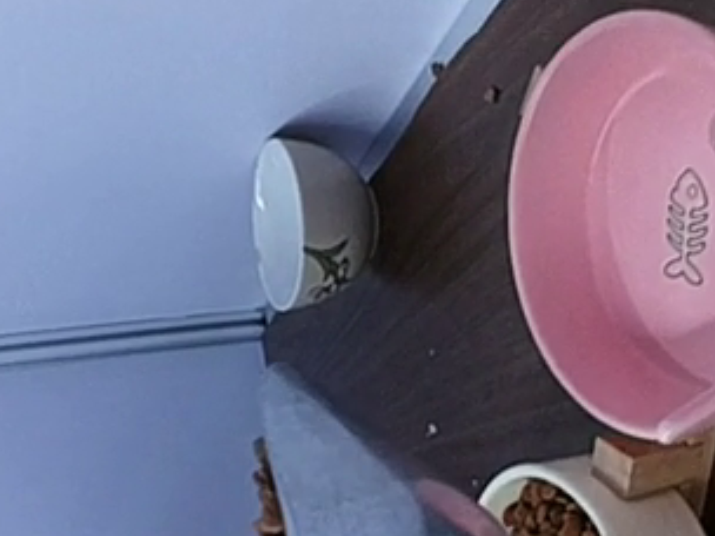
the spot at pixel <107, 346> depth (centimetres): 83
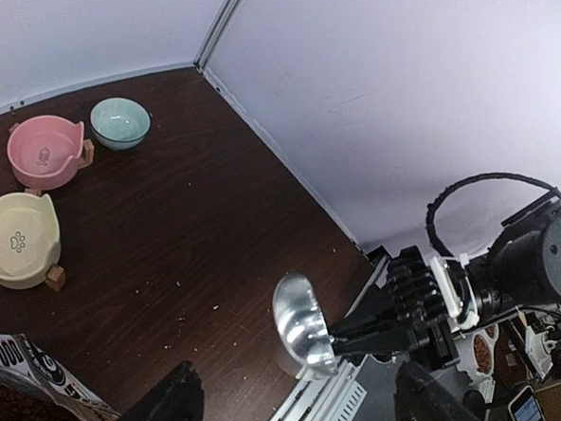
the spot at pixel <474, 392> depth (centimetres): 64
